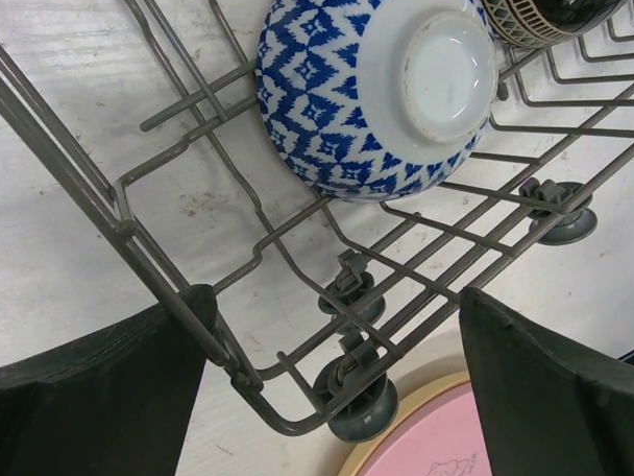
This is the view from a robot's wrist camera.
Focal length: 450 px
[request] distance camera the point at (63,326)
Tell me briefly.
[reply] Close to 20.1 centimetres.
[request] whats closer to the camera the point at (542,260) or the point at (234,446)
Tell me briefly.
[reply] The point at (234,446), I think.
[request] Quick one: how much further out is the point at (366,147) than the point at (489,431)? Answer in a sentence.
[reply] I'd say 6.2 centimetres.
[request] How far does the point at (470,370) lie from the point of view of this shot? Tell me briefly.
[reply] Roughly 13.0 centimetres from the viewpoint.
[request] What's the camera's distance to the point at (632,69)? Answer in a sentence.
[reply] The point at (632,69) sits about 30.7 centimetres away.
